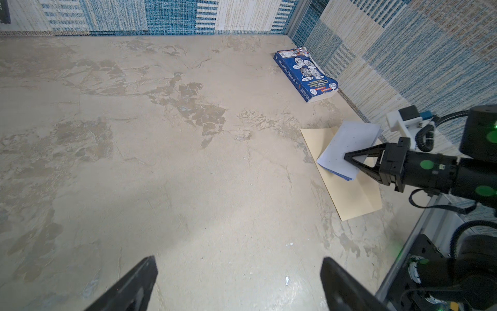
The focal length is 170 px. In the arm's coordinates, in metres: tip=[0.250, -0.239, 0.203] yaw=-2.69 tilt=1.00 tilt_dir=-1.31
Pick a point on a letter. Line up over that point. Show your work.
Letter: at (347, 142)
Going straight down, the gripper lands at: (199, 253)
Gap right in the picture ~ 0.314 m
Gap up in the picture ~ 0.208 m
Picture right, in the arm's axes = (cos(yaw), sin(yaw)) = (cos(-2.69), sin(-2.69)) = (-0.900, -0.436)
Picture up, in the arm's axes = (-sin(yaw), cos(yaw)) = (0.436, -0.900)
Move = gap right * picture right + gap up * picture up = 0.314 * (-0.900, -0.436) + 0.208 * (0.436, -0.900) = (-0.192, -0.324) m
Target = tip + move = (0.250, -0.239) + (-0.192, -0.324) = (0.058, -0.563) m
Length of the move = sqrt((-0.192)**2 + (-0.324)**2) = 0.377 m
Lined up already (within 0.02 m)? 0.377 >= 0.02, so no
